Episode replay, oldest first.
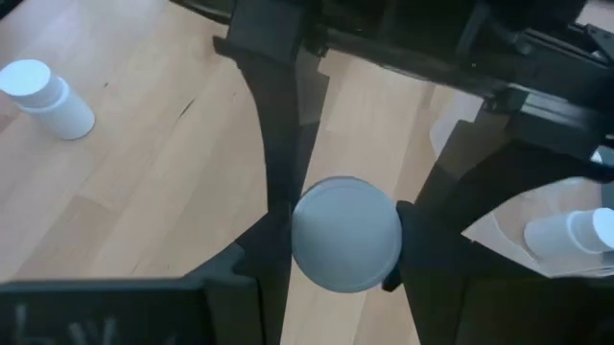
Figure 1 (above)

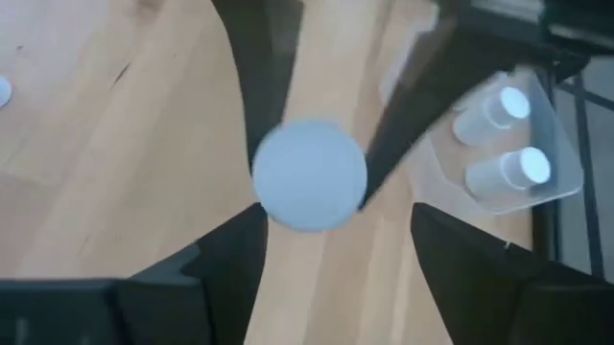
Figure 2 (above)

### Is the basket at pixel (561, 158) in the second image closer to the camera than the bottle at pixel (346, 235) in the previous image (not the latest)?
Nope

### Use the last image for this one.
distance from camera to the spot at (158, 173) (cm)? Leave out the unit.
28.5

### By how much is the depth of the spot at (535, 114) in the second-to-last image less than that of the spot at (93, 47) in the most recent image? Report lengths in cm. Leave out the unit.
20.6

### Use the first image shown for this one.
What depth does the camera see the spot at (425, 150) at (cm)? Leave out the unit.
35.9

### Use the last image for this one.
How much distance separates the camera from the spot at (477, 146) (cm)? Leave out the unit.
38.0

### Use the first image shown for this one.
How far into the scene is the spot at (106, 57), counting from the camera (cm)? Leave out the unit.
34.3

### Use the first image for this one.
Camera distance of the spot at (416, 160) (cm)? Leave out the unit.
35.2

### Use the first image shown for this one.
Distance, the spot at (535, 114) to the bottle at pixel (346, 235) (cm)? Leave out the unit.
7.1

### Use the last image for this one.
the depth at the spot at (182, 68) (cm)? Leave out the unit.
32.1

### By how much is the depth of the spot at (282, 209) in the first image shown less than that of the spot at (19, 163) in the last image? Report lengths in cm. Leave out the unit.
16.0

